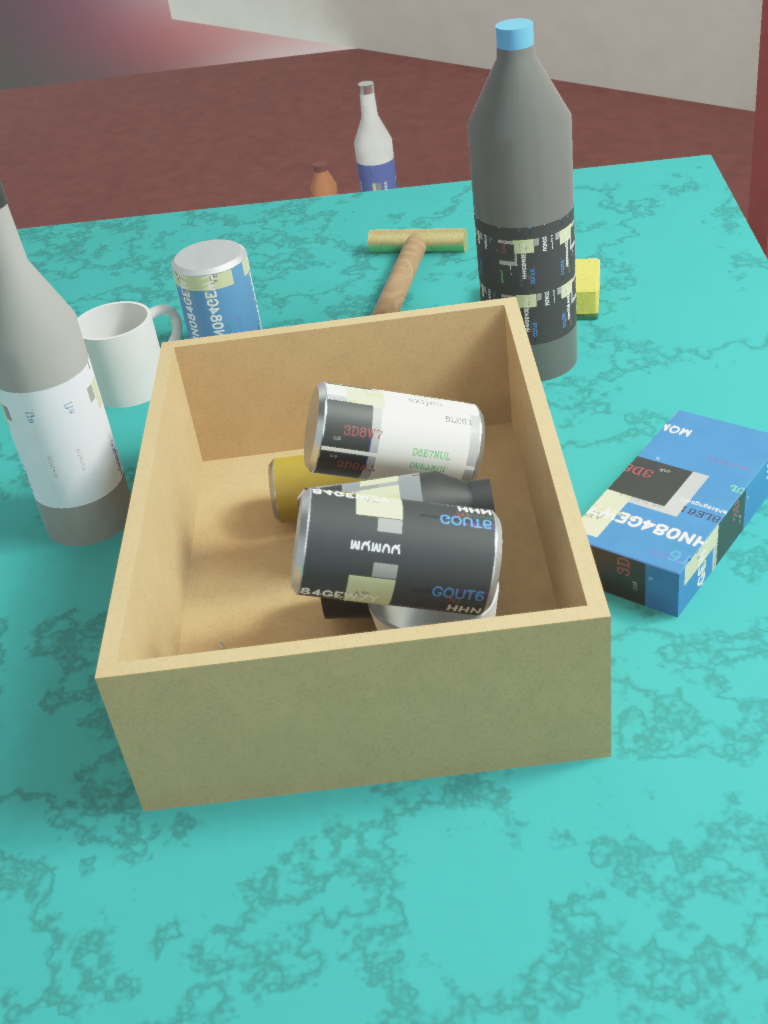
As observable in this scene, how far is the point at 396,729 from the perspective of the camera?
0.742m

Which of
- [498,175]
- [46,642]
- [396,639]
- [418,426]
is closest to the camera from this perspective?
[396,639]

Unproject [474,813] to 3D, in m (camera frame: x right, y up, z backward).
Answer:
(0.055, -0.185, -0.744)

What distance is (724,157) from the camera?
383.5cm

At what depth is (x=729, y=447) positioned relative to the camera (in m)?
0.943

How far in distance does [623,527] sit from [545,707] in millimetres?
195

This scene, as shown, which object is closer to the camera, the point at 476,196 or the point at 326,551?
the point at 326,551

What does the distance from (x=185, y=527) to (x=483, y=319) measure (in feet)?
0.986

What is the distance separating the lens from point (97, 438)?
970 millimetres

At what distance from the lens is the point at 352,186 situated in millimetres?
4006

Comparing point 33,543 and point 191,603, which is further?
point 33,543

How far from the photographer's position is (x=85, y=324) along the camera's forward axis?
46.73 inches

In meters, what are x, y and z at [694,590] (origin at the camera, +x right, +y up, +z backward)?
(0.223, -0.056, -0.871)

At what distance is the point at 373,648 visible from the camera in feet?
2.298

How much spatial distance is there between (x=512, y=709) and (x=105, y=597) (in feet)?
1.217

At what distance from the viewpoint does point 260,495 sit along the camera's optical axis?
3.388 feet

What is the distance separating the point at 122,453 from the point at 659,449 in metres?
0.486
